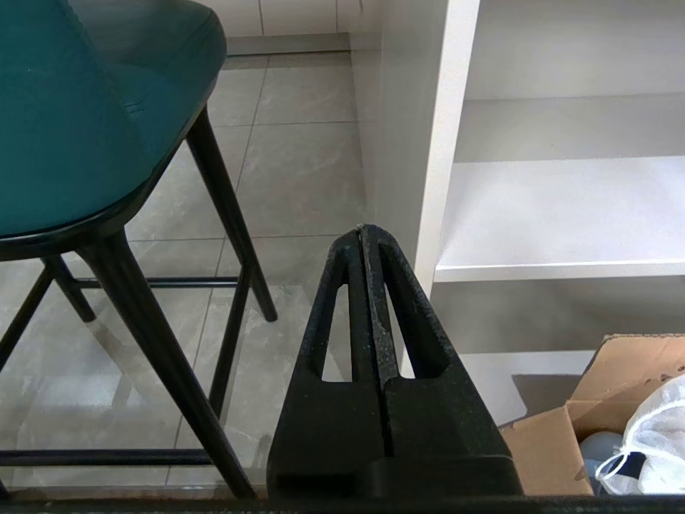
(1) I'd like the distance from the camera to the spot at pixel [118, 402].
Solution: Approximately 797 millimetres.
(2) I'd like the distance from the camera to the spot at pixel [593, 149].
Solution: Approximately 529 millimetres.
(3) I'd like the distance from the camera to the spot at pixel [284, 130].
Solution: Approximately 1498 millimetres.
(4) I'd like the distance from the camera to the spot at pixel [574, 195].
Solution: Approximately 467 millimetres.
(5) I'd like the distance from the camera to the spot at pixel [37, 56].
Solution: Approximately 247 millimetres.
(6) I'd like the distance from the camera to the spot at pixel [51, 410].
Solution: Approximately 786 millimetres.
